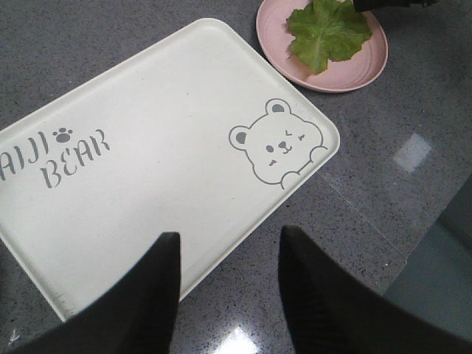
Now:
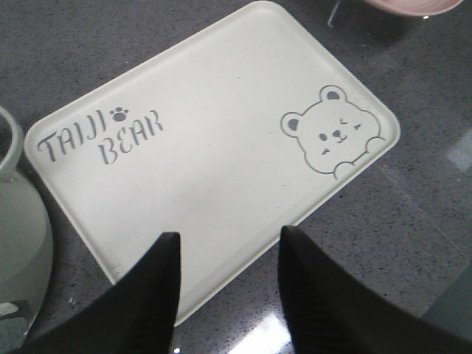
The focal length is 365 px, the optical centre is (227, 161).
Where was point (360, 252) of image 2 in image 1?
hidden
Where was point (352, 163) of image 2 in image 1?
[298, 172]
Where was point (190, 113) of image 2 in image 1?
[137, 131]
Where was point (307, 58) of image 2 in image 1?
[252, 73]
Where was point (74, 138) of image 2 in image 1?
[14, 162]
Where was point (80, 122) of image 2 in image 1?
[21, 145]
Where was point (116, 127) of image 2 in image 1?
[59, 149]
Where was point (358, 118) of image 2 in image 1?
[301, 129]
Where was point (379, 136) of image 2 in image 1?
[321, 145]
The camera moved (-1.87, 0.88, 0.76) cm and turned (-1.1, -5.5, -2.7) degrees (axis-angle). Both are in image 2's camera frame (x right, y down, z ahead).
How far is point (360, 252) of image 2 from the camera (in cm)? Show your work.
Match in image 1: hidden, so can't triangulate
Depth by eye ≈ 39.8 cm
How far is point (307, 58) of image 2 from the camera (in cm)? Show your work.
Match in image 1: (252, 73)
Lens distortion: small
With the camera's turn undone = (252, 73) rotated by (1.1, 5.5, 2.7) degrees = (292, 67)
Disparity in x = 292 − 307 = -15 px
Pixels from centre = 292 − 227 = 65 px
Depth = (focal length × move right − pixels from centre × move ahead) ÷ disparity = (365 × (-1.87) − 65 × 0.76) ÷ (-15) = (-682.55 − 49.4) ÷ (-15) = -731.95 ÷ (-15) = 48.8 cm
